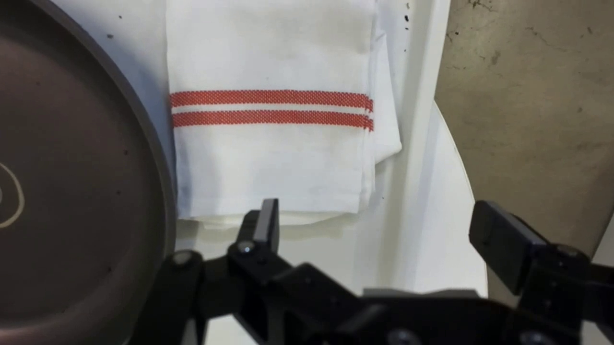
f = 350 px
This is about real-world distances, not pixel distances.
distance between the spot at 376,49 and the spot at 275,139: 10 centimetres.
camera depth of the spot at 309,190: 26 centimetres.
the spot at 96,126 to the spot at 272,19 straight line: 15 centimetres.
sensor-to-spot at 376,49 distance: 25 centimetres.
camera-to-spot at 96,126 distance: 26 centimetres.
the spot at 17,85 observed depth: 24 centimetres.
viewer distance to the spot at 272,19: 24 centimetres.
